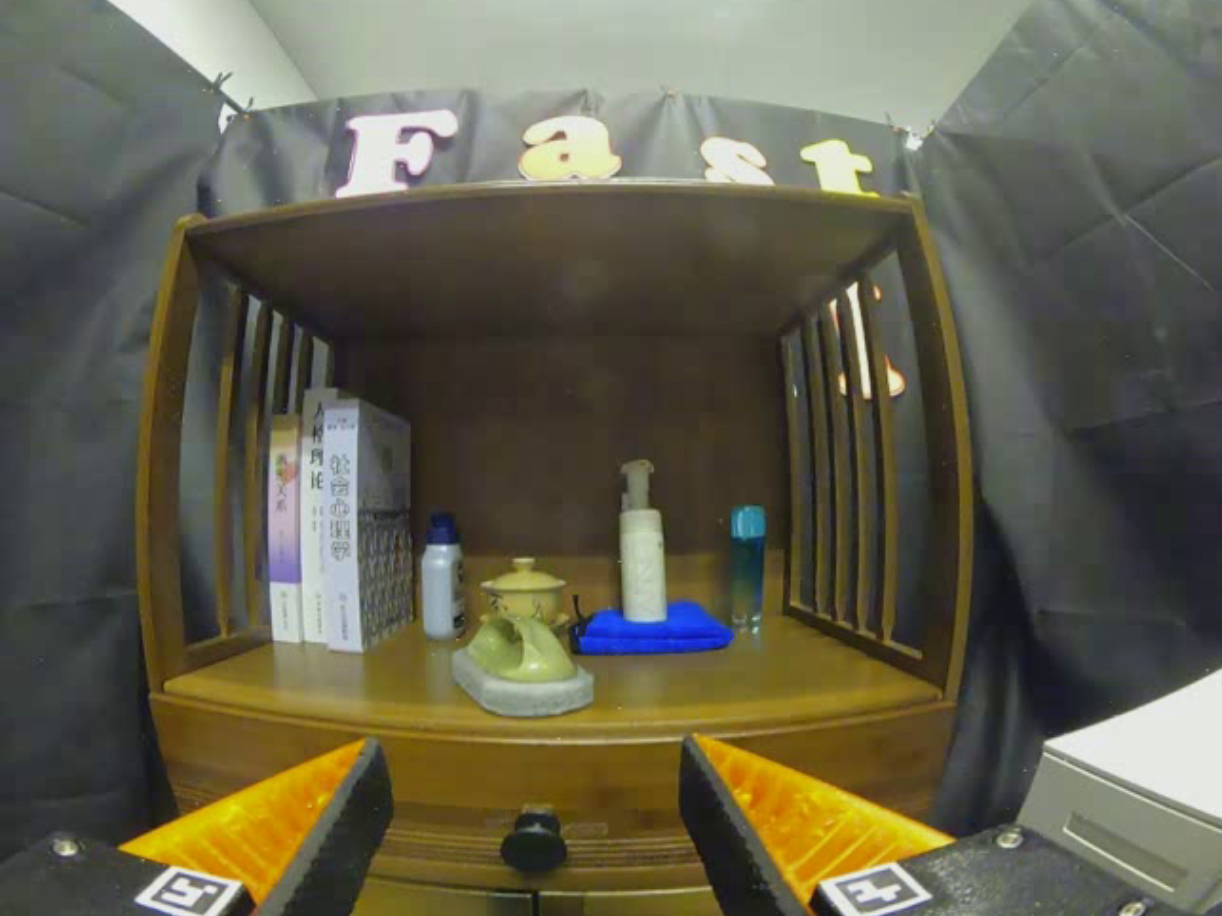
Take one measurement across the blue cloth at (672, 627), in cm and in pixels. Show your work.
Real span ≈ 12.6 cm
Opposite edges: (581, 633), (723, 624)
Apparent span = √((723 - 581)² + (633 - 624)²) = 142 px
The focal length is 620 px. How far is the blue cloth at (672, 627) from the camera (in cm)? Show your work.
Distance = focal length · real span / apparent span = 620 · 12.6 / 142 = 55.0 cm
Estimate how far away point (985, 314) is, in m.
1.018
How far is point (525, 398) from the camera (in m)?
0.712
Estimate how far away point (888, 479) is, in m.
0.430
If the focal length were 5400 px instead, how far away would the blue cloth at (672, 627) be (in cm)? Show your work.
Distance = focal length · real span / apparent span = 5400 · 12.6 / 142 = 479.2 cm
